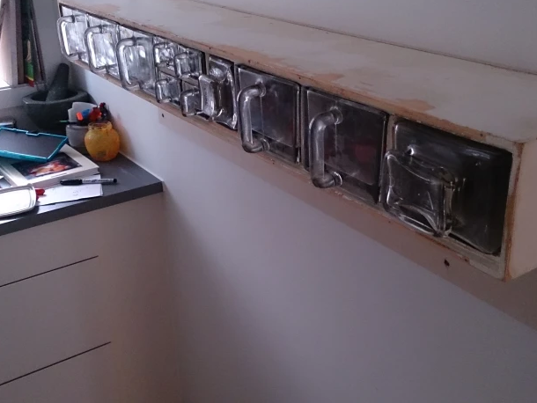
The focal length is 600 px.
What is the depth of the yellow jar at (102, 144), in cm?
183.5
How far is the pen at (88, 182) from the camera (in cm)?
172.4
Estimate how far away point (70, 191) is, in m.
1.671
